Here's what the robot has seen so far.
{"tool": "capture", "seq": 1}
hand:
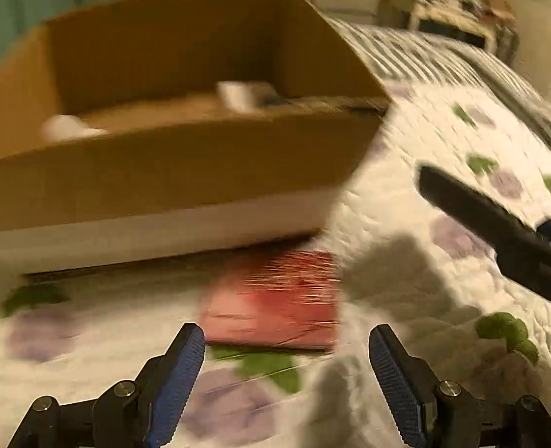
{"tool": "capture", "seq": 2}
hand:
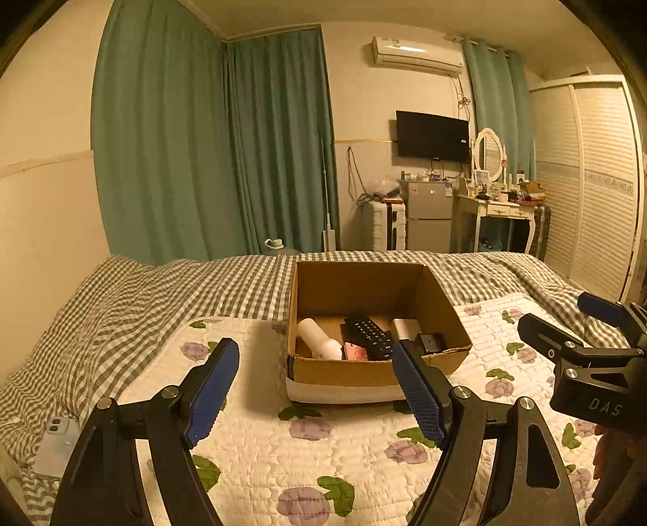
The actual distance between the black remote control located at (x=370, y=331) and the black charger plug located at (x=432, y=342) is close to 96 millimetres.
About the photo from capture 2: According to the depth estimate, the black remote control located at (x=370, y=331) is 359 millimetres from the camera.
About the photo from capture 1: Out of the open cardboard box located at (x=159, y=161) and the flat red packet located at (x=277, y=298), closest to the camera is the open cardboard box.
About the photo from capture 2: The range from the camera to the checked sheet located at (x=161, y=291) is 504 millimetres.
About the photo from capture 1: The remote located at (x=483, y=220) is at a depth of 106 millimetres.
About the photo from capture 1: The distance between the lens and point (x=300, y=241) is 170 millimetres.
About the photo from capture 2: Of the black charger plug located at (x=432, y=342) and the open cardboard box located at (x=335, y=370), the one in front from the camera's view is the open cardboard box.
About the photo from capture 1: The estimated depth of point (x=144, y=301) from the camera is 148 millimetres.
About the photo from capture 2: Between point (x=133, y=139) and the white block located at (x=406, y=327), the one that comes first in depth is the white block located at (x=406, y=327).
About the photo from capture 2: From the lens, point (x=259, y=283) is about 534 millimetres away.
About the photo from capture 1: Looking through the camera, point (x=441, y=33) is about 1698 millimetres away.
